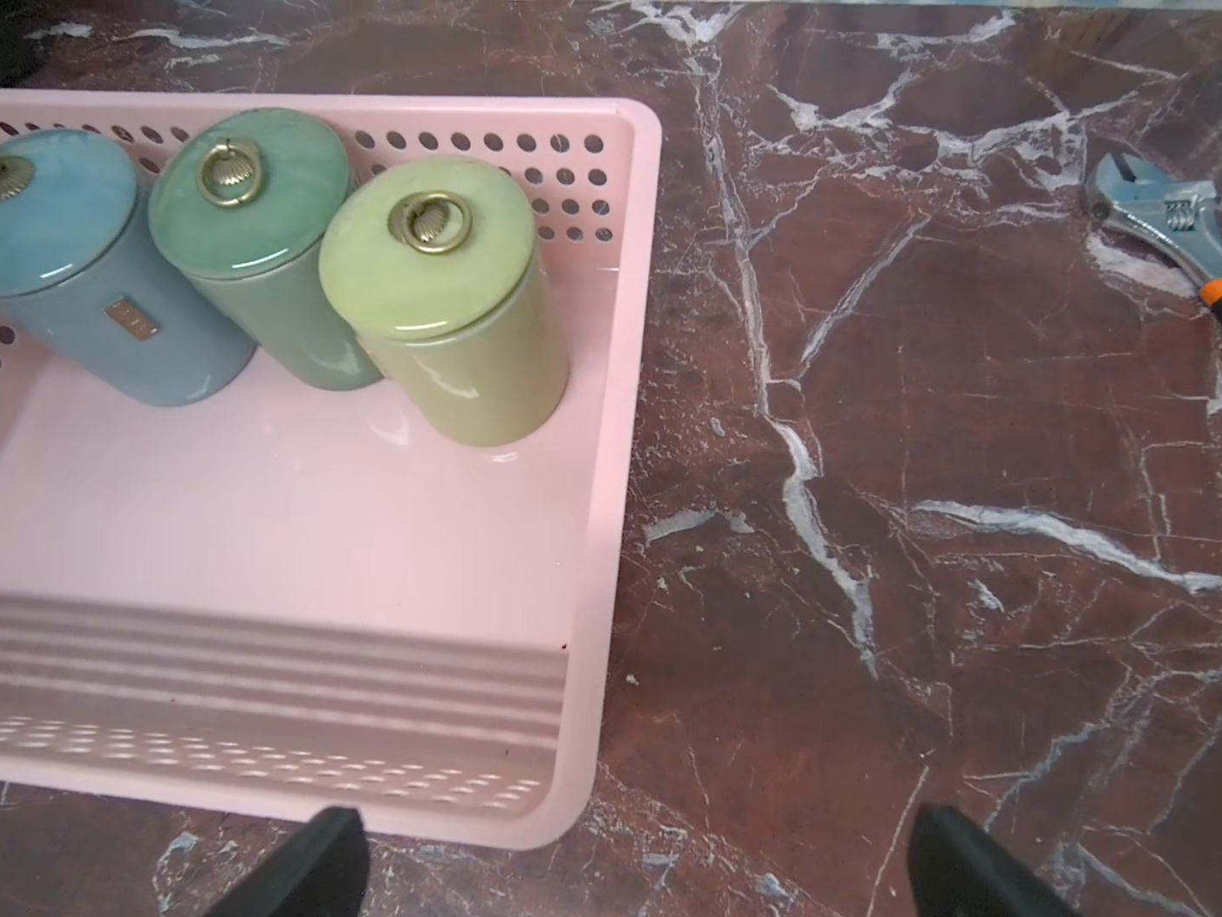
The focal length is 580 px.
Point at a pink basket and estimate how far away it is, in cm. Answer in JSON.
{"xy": [251, 602], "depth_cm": 26.0}
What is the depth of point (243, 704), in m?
0.246
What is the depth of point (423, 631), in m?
0.252
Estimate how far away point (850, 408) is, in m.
0.278
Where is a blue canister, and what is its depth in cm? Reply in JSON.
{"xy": [34, 237], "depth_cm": 21.8}
